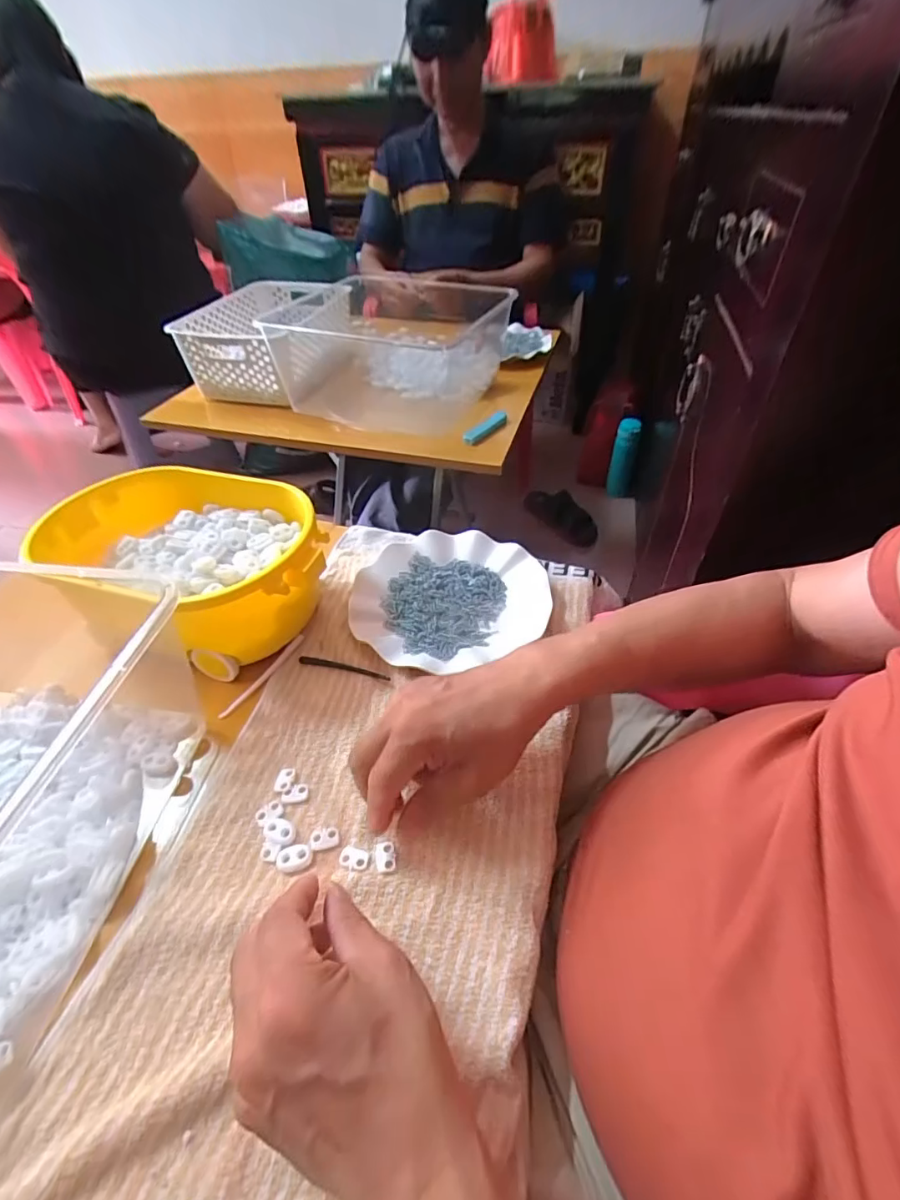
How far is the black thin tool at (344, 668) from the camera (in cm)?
43.9
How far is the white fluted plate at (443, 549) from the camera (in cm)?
49.0
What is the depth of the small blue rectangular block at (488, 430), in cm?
76.8
